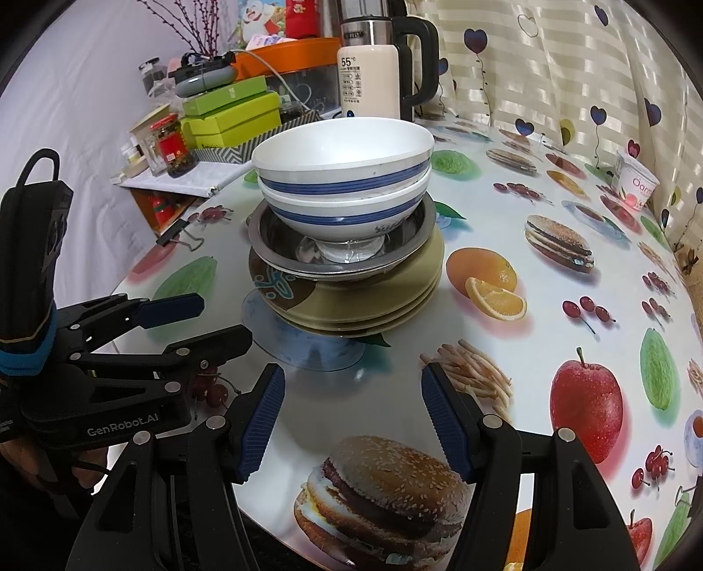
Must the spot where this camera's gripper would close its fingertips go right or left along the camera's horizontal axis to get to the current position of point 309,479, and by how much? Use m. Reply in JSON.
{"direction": "left", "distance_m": 0.025}

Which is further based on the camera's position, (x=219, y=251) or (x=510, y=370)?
(x=219, y=251)

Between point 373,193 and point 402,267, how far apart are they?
0.225 ft

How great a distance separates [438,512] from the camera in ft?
0.362

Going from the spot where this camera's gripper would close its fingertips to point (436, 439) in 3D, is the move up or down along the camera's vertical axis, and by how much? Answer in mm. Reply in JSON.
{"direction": "down", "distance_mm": 47}

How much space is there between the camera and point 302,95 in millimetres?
506

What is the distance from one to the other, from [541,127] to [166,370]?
2.403 ft

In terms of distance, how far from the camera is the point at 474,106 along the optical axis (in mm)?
474

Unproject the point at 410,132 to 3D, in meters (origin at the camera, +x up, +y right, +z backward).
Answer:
(0.112, 0.040, -0.155)

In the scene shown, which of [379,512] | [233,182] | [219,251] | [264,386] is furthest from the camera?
[233,182]

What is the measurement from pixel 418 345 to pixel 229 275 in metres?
0.182

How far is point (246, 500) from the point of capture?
0.400ft

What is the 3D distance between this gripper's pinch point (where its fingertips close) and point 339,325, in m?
0.042

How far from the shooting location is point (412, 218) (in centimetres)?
17.7

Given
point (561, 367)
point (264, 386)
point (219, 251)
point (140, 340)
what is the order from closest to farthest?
point (264, 386) → point (561, 367) → point (140, 340) → point (219, 251)

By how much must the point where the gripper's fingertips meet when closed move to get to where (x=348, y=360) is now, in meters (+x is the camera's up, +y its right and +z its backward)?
(-0.005, -0.003, -0.049)

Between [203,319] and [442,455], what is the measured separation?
0.212 metres

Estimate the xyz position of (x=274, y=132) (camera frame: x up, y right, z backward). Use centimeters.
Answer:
(31.6, -14.6, -43.1)

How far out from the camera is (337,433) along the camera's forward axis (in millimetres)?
148

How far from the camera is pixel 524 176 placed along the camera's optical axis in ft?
1.050

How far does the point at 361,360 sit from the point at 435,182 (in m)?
0.249

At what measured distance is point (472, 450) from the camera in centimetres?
6.5

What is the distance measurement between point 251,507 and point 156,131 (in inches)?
23.85

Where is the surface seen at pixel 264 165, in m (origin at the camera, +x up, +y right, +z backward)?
(0.069, -0.045, -0.123)

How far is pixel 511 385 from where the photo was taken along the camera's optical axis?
152 millimetres

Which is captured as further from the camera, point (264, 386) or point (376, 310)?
point (376, 310)

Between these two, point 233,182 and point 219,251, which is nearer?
point 219,251
